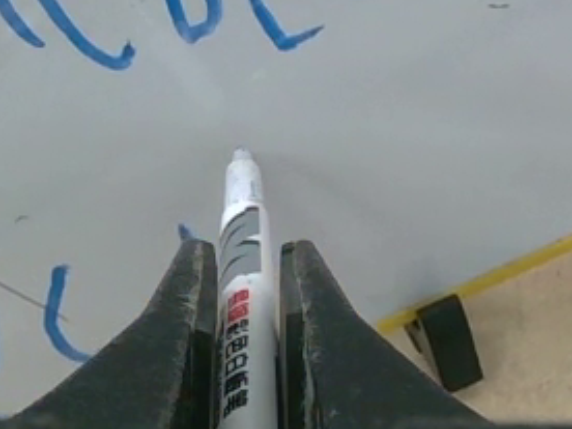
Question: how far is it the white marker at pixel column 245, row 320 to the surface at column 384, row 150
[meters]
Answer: About 0.118 m apart.

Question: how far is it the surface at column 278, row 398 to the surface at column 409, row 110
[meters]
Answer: About 0.130 m apart.

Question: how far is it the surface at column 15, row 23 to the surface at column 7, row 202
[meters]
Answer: About 0.046 m apart.

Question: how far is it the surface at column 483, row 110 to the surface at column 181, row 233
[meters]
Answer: About 0.084 m apart.

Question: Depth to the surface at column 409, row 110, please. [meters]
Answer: Depth: 0.225 m.

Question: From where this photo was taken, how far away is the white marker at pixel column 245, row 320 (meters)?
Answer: Maybe 0.120 m.

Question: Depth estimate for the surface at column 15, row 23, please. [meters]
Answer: 0.185 m or so.

